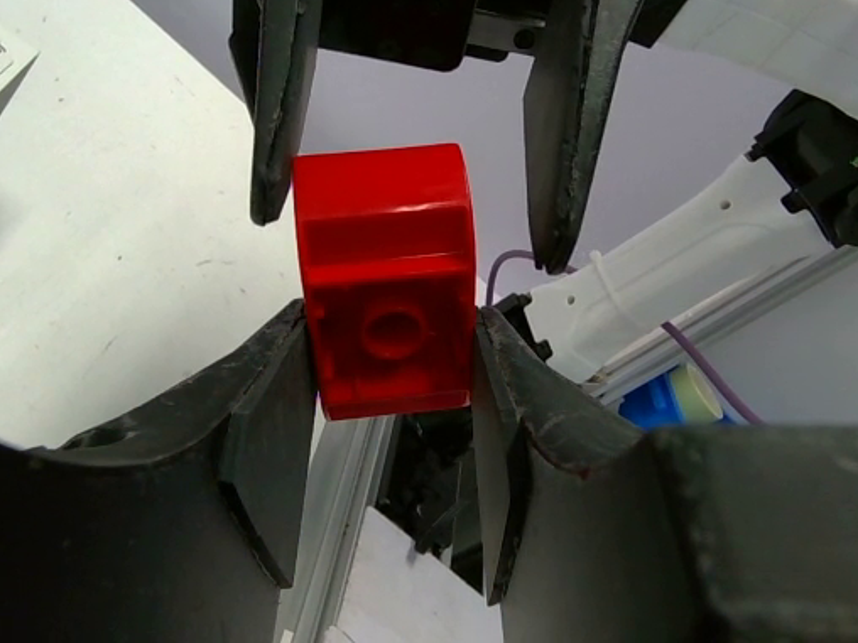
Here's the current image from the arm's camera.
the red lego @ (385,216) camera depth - 11.9 centimetres
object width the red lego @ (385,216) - 3.1 centimetres
